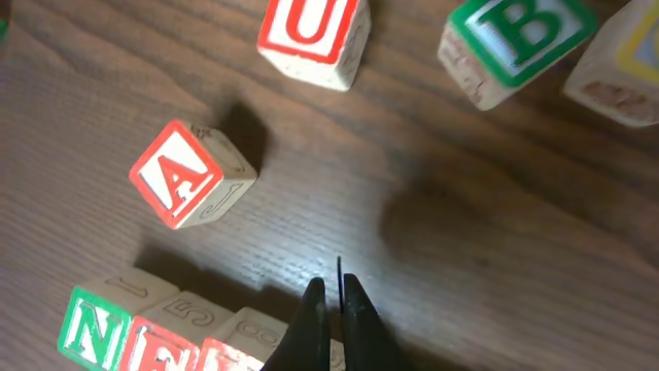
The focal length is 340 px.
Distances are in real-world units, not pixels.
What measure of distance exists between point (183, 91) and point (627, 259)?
7.50 inches

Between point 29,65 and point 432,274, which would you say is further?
point 29,65

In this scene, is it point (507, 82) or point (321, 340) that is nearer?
point (321, 340)

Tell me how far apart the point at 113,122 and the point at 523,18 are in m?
0.176

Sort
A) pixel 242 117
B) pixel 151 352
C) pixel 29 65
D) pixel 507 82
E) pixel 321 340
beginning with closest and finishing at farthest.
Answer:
pixel 321 340 → pixel 507 82 → pixel 151 352 → pixel 242 117 → pixel 29 65

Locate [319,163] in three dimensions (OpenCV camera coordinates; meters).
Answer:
(-0.003, -0.009, 0.141)

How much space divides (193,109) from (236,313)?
9.3 cm

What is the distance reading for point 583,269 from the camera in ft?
0.395

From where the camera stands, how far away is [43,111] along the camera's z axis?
0.172 meters

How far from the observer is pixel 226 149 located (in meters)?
0.137

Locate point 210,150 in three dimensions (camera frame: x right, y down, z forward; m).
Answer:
(-0.043, -0.012, 0.123)

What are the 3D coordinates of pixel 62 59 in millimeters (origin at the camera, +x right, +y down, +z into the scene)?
(-136, -64, 170)

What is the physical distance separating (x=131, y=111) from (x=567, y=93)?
0.611 ft

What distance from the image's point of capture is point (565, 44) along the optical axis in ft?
0.310

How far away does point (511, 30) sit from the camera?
0.097 metres

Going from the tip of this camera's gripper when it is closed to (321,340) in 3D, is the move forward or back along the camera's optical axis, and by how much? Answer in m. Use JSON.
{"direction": "back", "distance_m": 0.030}

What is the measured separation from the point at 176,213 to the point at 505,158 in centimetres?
12.4

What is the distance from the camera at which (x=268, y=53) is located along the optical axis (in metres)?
0.117

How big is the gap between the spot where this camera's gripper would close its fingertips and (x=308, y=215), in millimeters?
53

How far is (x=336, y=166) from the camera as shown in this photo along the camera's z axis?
140 millimetres

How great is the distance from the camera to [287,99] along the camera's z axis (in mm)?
144

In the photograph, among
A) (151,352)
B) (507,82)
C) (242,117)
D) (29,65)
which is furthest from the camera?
(29,65)

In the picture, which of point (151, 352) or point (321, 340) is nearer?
point (321, 340)

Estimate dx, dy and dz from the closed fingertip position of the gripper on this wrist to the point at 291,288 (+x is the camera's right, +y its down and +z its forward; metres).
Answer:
(-0.015, 0.010, 0.049)

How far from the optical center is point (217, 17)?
151 millimetres

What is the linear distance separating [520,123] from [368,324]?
100mm

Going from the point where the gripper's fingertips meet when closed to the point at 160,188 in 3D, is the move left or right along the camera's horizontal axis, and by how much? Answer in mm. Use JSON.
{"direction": "left", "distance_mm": 61}
